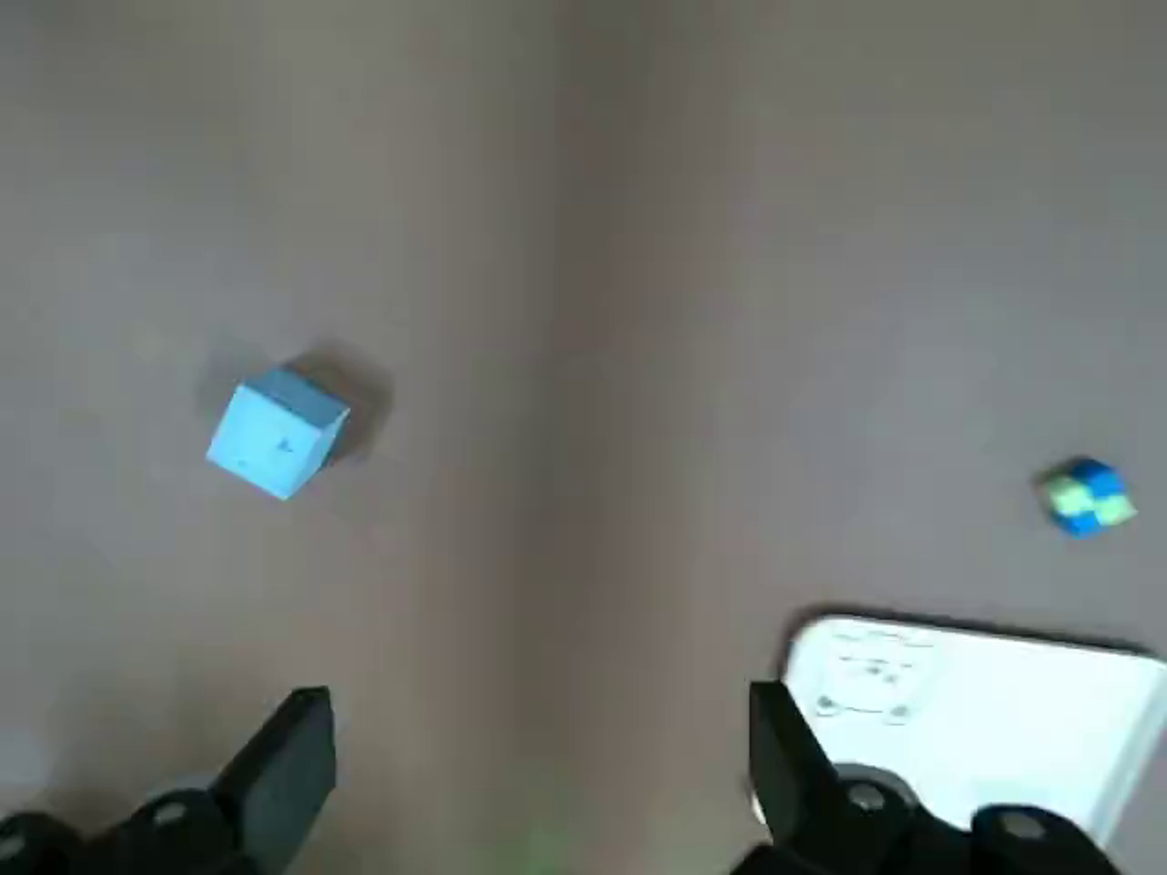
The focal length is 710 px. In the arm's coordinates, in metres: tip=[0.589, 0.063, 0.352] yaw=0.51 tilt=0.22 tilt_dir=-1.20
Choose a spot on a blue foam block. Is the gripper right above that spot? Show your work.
Blue foam block: pixel (274, 434)
Spot straight below the gripper: (590, 354)
Gap right in the picture ≈ -0.204 m
Gap up in the picture ≈ -0.041 m
Picture right, in the arm's axes = (cos(yaw), sin(yaw)) = (cos(0.51), sin(0.51)) = (0.873, 0.488)
Picture up, in the arm's axes = (-sin(yaw), cos(yaw)) = (-0.488, 0.873)
Move = gap right · picture right + gap up · picture up = -0.204 · (0.873, 0.488) + (-0.041) · (-0.488, 0.873) = (-0.158, -0.135) m
Goal = tip + move = (0.589, 0.063) + (-0.158, -0.135) = (0.431, -0.072) m
Length of the move = √((-0.158)² + (-0.135)²) = 0.208 m
Lined up (within 0.02 m)? 0.208 ≥ 0.02, so no
